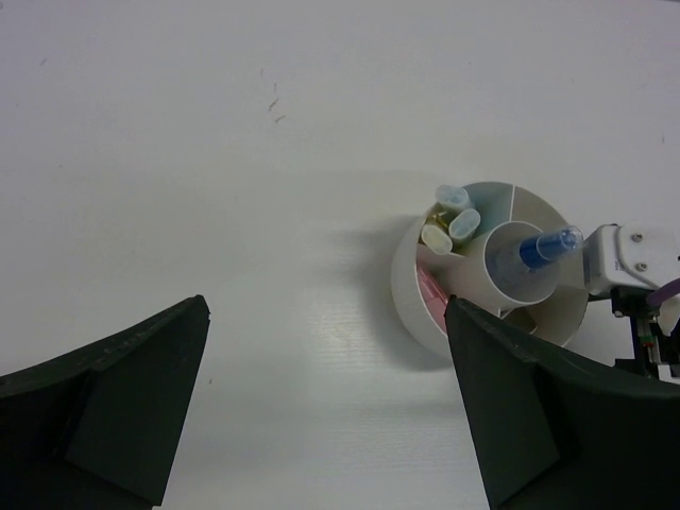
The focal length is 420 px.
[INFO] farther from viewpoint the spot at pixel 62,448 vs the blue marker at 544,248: blue marker at 544,248
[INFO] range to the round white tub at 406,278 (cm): 33.9
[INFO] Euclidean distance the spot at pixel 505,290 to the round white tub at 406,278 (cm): 7.6
